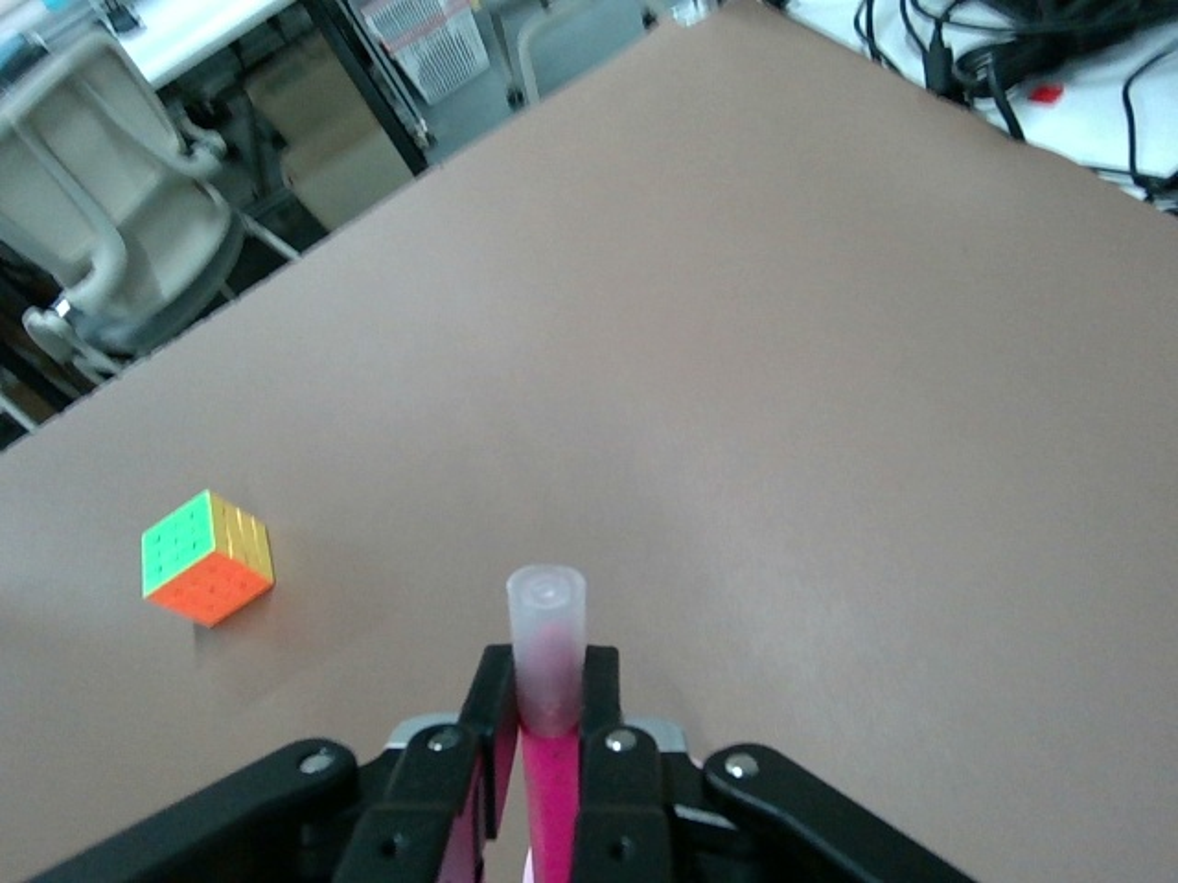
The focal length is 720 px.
Let's figure out how wide the cube is. In cm, please. A rough figure will do. Tell me briefly. 9cm, roughly.
